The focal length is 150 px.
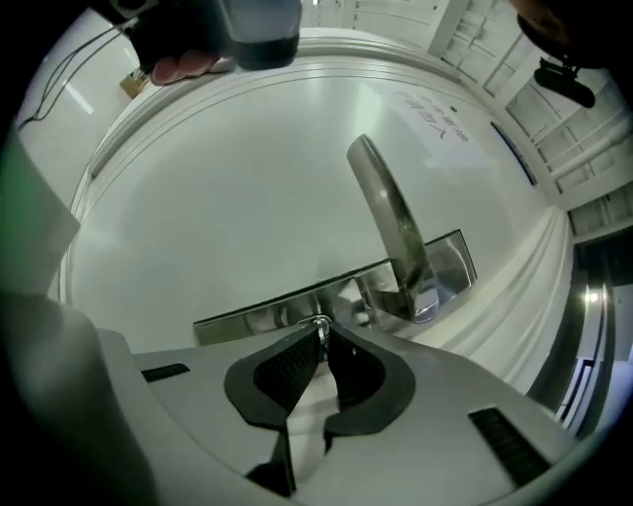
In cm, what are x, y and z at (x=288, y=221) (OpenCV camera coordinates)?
(-3.2, -3.1, 15.2)

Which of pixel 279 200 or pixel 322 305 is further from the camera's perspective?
pixel 279 200

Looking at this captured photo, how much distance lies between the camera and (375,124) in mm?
185

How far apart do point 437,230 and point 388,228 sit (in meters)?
0.117

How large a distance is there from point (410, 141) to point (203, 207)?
0.311 m

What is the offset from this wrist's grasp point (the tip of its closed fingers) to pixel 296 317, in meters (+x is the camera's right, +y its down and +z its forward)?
(-0.013, 0.005, 0.018)

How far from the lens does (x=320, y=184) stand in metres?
0.161

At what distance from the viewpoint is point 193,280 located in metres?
0.136

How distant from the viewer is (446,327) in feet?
0.384

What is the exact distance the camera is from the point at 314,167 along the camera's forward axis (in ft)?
0.544

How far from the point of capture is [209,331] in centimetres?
12.1

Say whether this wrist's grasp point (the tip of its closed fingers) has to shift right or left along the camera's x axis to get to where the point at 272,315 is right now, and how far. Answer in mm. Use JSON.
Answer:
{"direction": "left", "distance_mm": 35}

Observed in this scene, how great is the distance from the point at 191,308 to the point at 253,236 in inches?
4.26

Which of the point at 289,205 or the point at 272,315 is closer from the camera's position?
the point at 272,315

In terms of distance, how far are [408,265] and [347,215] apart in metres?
0.090

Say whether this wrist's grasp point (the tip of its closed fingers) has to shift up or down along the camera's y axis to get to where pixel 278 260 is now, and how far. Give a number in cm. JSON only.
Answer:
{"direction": "up", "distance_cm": 4.4}

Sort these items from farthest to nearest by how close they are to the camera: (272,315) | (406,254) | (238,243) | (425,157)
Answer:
(425,157)
(238,243)
(272,315)
(406,254)

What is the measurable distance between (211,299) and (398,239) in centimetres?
17.7

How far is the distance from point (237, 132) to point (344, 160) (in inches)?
6.92

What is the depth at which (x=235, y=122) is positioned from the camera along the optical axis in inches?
7.36

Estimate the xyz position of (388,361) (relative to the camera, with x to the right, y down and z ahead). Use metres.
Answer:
(0.032, 0.050, 0.056)

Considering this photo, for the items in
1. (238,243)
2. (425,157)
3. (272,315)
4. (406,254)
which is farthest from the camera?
(425,157)

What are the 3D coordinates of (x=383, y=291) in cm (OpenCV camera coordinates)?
(5.9, 3.6, 13.0)

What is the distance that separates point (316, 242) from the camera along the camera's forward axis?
0.483 feet

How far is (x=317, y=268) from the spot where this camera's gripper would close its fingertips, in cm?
5.1

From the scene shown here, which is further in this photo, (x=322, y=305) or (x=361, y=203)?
(x=361, y=203)

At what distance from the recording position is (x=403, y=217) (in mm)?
81
